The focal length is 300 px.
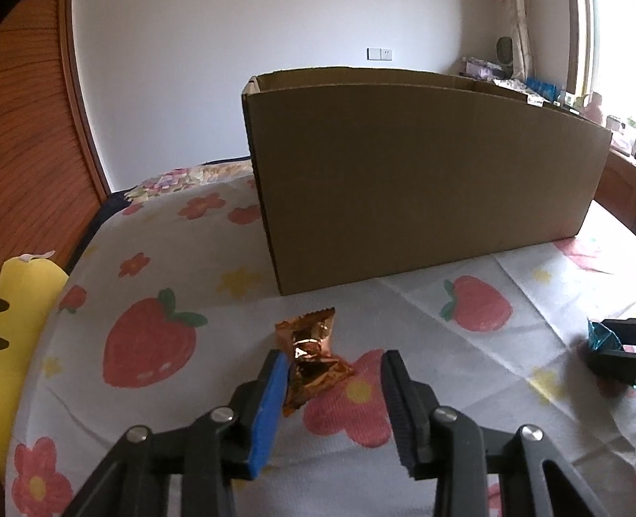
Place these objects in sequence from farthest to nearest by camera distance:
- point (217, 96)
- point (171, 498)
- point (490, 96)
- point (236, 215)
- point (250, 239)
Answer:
point (217, 96) > point (236, 215) > point (250, 239) > point (490, 96) > point (171, 498)

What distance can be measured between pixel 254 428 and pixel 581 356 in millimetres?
189

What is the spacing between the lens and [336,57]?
155.6cm

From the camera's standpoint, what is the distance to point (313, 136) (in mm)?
125

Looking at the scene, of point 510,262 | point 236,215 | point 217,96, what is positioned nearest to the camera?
point 510,262

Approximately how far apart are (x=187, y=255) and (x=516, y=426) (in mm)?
255

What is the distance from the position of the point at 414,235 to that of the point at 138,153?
80.76 inches

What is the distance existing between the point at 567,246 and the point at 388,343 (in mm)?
218

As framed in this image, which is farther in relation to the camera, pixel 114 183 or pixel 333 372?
pixel 114 183

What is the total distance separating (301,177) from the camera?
137 mm

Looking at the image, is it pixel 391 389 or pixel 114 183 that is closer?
pixel 391 389

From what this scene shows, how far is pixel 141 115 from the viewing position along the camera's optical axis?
58.42 inches

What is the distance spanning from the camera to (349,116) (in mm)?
121

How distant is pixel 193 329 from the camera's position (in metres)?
0.167

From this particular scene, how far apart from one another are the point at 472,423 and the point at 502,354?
0.092 meters

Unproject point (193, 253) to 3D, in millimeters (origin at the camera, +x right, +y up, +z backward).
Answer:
(-104, 5, -232)

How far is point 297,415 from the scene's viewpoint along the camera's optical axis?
12.1cm

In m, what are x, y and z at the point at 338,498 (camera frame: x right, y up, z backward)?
(0.007, -0.094, -0.089)

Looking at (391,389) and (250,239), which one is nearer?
(391,389)

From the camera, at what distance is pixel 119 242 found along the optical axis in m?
0.265

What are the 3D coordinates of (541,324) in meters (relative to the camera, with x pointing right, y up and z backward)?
(0.143, -0.039, -0.146)

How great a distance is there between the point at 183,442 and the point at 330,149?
128mm

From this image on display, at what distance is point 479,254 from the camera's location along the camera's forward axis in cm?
20.0
